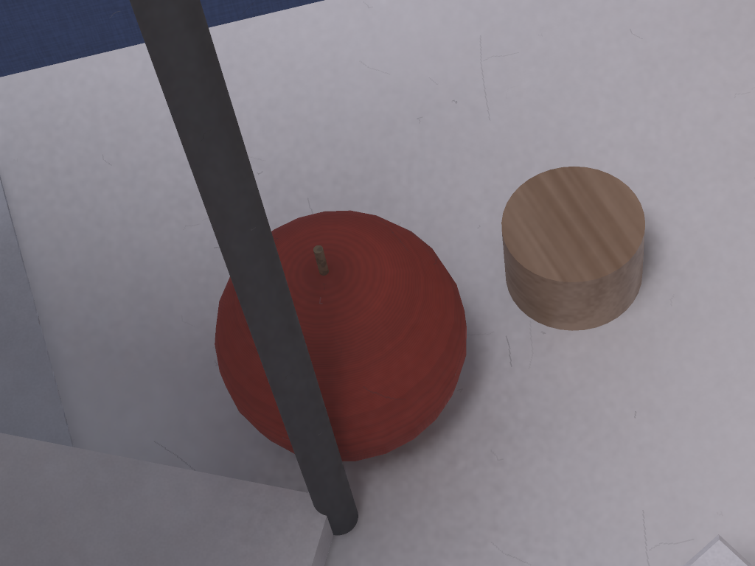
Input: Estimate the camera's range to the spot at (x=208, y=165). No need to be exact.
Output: 27 centimetres
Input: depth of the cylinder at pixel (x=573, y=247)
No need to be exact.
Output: 42 centimetres
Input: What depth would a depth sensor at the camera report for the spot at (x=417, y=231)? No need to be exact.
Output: 46 centimetres
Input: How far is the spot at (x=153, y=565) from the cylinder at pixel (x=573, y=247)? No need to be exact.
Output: 15 centimetres
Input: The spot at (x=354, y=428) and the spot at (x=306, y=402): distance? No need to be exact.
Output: 4 centimetres
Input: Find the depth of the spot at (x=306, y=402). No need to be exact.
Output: 34 centimetres
